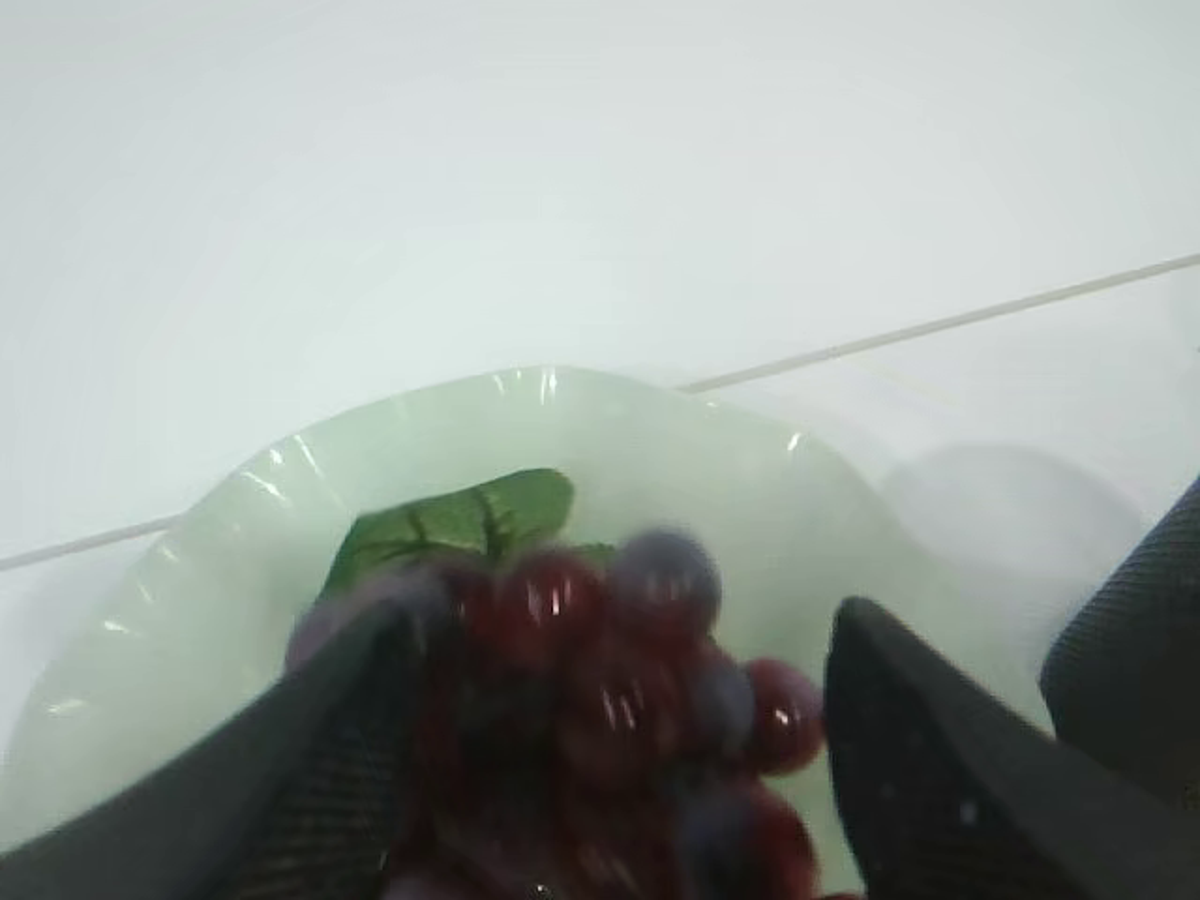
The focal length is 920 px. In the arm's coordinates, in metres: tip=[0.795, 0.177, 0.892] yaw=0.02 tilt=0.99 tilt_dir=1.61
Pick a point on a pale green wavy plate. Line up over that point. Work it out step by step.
Pale green wavy plate: at (246, 509)
Going straight down, the gripper lands at: (626, 859)
Error right in the picture ≈ -0.091 m
Error up in the picture ≈ 0.068 m
Picture right, in the arm's axes = (cos(yaw), sin(yaw)) = (cos(0.02), sin(0.02)) = (1.000, 0.020)
Picture up, in the arm's axes = (-sin(yaw), cos(yaw)) = (-0.020, 1.000)
Move = error right × picture right + error up × picture up = -0.091 × (1.000, 0.020) + 0.068 × (-0.020, 1.000) = (-0.092, 0.066) m
New position = tip + move = (0.795, 0.177) + (-0.092, 0.066) = (0.703, 0.243) m
Length of the move = √((-0.092)² + 0.066²) = 0.113 m
Lined up before moving (within 0.02 m)? 0.113 ≥ 0.02, so no
